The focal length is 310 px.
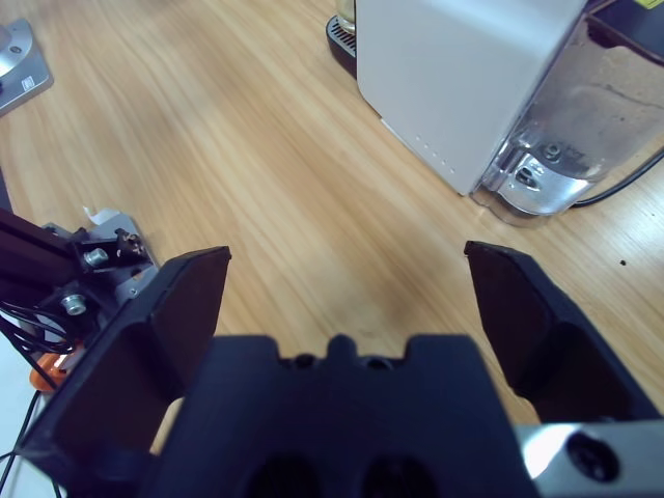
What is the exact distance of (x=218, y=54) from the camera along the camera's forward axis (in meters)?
0.385

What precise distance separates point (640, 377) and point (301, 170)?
13.55 inches

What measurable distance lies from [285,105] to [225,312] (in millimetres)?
240

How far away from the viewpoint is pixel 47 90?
384 millimetres

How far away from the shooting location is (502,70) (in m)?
0.187

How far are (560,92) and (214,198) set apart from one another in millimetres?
292

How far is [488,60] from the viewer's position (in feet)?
0.626

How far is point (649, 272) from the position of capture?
26.4 cm

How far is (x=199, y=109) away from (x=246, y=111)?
5.6 centimetres

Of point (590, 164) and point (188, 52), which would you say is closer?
point (590, 164)

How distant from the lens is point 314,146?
32.8 centimetres

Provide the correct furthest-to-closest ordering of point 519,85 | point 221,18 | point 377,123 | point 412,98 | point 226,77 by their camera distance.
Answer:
point 221,18 > point 226,77 > point 377,123 > point 412,98 > point 519,85

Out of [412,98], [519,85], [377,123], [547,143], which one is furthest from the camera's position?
[377,123]

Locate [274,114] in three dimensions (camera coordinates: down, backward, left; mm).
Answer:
(-168, -346, 74)

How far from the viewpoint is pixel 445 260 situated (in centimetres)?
27.8

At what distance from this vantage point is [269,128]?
0.339 m

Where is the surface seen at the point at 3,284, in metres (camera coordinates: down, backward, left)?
(0.014, -0.199, 0.226)

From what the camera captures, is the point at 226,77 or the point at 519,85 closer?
the point at 519,85

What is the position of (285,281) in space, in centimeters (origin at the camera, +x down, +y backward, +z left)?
(1.6, -27.9, 5.0)

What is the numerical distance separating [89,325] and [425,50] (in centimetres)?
34.6

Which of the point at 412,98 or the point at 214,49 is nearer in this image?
the point at 412,98

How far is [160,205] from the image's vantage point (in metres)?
0.314

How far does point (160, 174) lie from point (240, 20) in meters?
0.249
